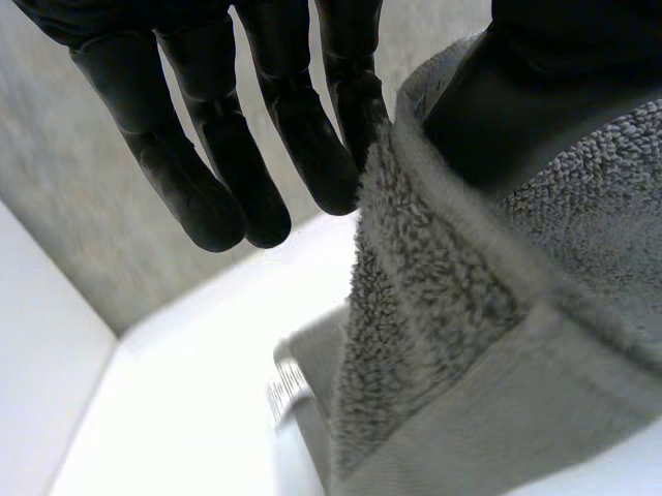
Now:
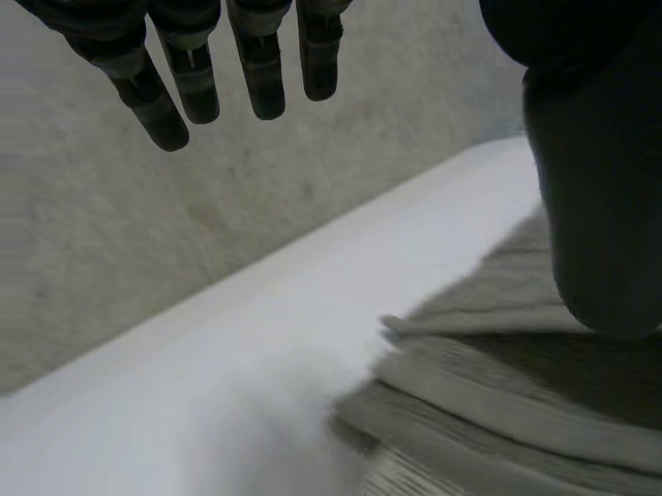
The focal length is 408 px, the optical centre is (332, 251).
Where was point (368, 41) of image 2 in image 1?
out of view
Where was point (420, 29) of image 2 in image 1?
out of view
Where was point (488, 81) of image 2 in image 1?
out of view
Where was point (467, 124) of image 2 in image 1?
out of view
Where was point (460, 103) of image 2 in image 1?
out of view
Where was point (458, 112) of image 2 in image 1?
out of view
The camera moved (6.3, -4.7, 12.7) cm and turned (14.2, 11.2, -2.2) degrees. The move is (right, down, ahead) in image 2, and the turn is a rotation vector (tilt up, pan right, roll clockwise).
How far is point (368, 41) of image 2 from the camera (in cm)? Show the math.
Same point in image 1: out of view, so can't triangulate
Estimated depth ~ 75.7 cm
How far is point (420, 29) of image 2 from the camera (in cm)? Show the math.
Same point in image 1: out of view, so can't triangulate
Estimated depth ~ 82.0 cm
